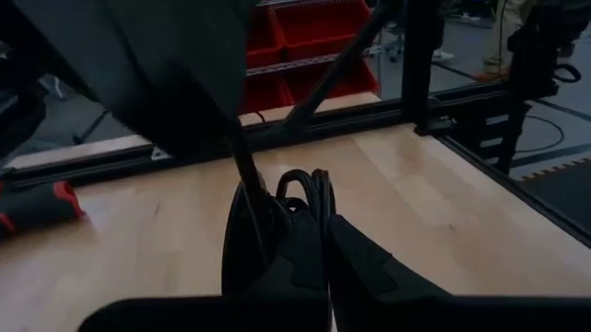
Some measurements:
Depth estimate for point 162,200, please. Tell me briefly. Close to 44.5 centimetres.
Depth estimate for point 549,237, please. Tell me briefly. Close to 30.5 centimetres.
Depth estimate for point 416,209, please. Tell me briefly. Close to 36.4 centimetres.
